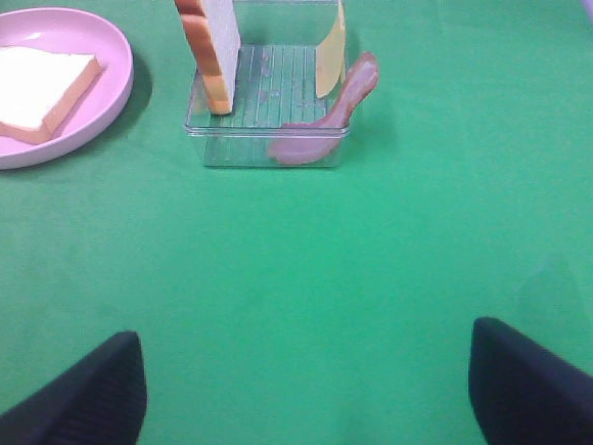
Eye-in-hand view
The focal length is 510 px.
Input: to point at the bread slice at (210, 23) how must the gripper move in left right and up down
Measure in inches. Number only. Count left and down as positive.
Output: [2.5, -3.1]
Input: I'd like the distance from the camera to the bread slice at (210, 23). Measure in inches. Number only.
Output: 15.9
